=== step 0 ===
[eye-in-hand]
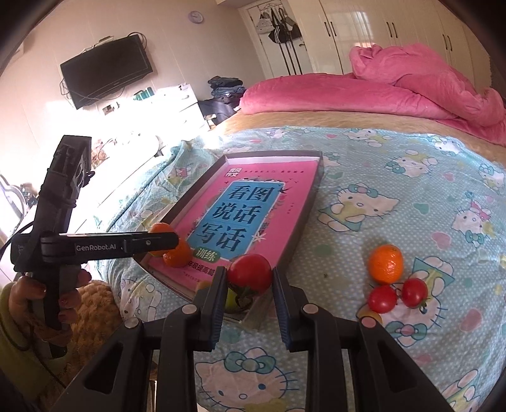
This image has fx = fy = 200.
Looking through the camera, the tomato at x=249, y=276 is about 10.9cm away.
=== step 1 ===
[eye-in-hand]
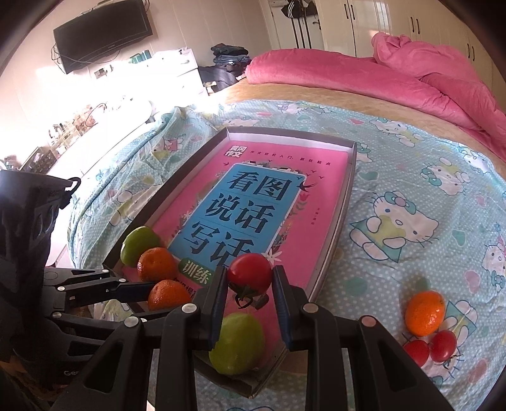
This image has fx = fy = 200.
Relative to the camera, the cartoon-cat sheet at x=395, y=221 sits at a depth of 17.9cm.
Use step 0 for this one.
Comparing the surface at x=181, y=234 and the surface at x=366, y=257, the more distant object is the surface at x=181, y=234.
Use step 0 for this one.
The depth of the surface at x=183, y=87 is 125.1cm.
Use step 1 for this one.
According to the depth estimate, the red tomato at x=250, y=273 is 11.0cm from the camera.
